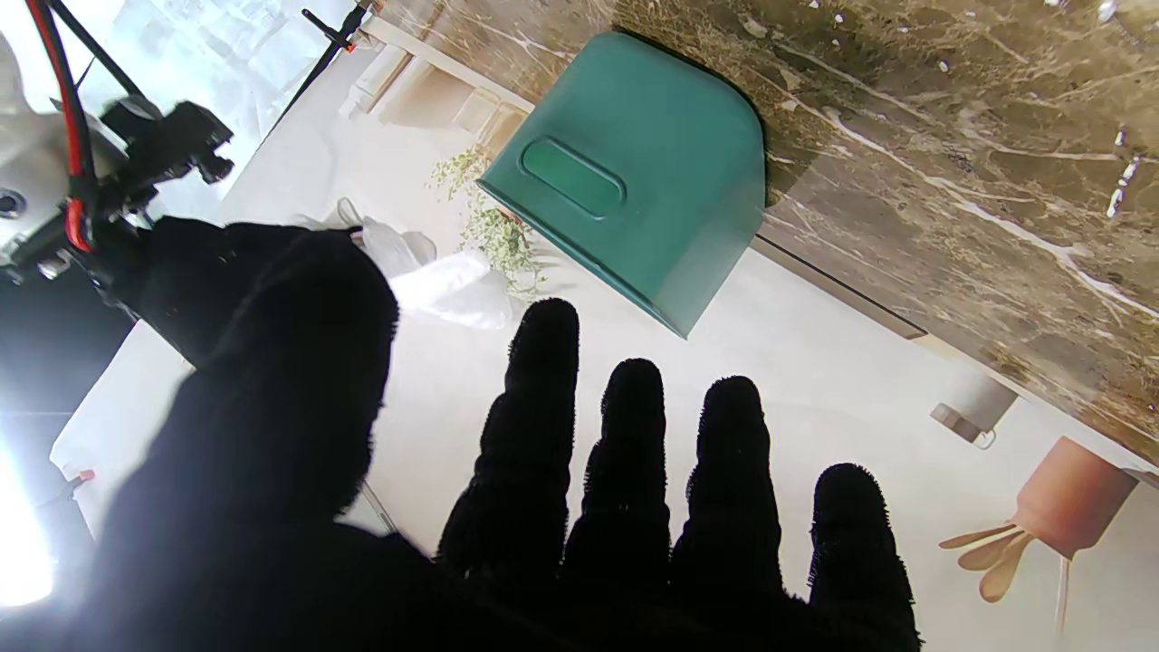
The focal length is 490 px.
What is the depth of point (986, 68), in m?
0.186
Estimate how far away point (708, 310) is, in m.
0.649
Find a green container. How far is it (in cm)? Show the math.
Location: (626, 170)
Edges: (580, 261), (714, 77)
Span in pixels = sqrt((714 - 580)^2 + (261 - 77)^2) = 228 px
Physical span: about 14.4 cm
Distance from the camera = focal length * physical span / span in pixels = 490 * 14.4 / 228 = 30.9 cm
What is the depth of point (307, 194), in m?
0.986
